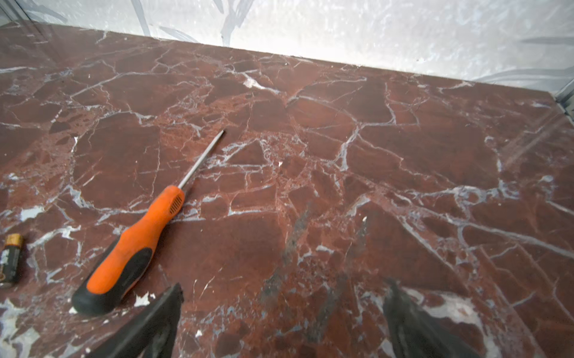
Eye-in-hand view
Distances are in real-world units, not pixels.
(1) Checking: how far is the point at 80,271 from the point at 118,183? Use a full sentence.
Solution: The point at 118,183 lies at a distance from the point at 80,271 of about 8.5 cm.
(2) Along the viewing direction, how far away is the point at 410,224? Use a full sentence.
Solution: The distance between the lens and the point at 410,224 is 18.7 cm.
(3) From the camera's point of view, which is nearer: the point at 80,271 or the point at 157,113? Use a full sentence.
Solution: When the point at 80,271 and the point at 157,113 are compared by distance to the camera, the closer is the point at 80,271.
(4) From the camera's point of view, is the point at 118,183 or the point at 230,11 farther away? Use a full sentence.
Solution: Comparing how far the point at 230,11 and the point at 118,183 are from the camera, the farther is the point at 230,11.
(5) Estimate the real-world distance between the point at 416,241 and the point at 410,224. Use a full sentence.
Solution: In the real scene, the point at 416,241 and the point at 410,224 are separated by 1.6 cm, point to point.
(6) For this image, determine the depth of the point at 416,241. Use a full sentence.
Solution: The distance between the lens and the point at 416,241 is 17.8 cm.
